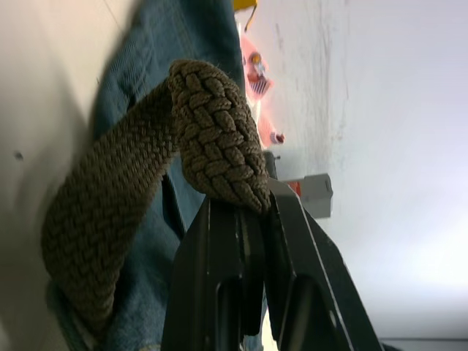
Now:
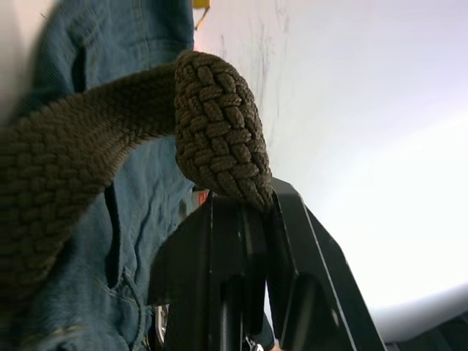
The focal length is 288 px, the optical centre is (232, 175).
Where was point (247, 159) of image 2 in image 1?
moved
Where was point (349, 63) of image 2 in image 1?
[428, 22]
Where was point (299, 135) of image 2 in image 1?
[374, 113]
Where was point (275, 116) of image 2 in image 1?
[344, 97]
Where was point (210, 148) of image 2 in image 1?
moved
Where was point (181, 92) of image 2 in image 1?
on the gripper
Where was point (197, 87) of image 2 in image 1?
moved
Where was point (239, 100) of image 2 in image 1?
moved
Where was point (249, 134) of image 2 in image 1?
moved
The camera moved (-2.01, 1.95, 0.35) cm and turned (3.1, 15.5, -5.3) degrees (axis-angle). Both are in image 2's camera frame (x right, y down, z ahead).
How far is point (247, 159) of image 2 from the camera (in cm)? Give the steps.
In image 1: it moved, so can't triangulate
Depth: about 7.4 cm
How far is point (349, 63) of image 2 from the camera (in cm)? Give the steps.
In image 1: (428, 22)
Lens distortion: too large to triangulate
Depth: about 65.9 cm
